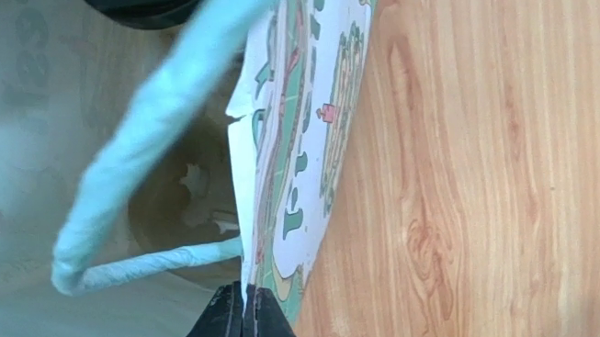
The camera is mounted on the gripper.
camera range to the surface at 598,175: 47.4 cm
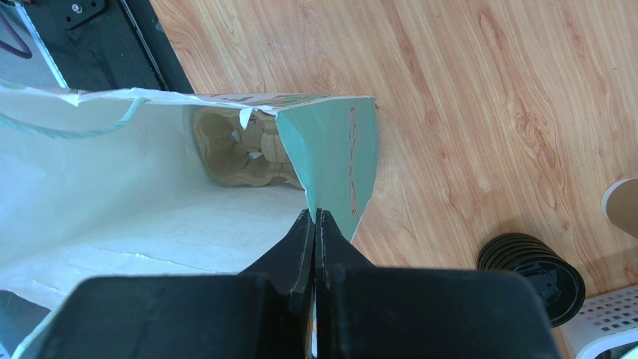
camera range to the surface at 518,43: 37.2 cm
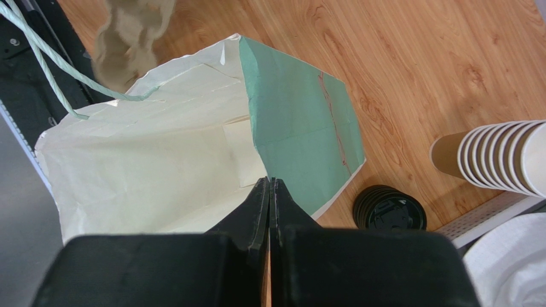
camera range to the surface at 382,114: 46.9 cm
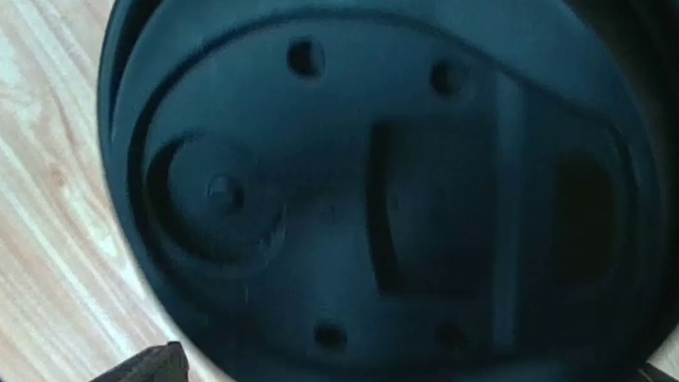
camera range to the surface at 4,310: 27.0 cm
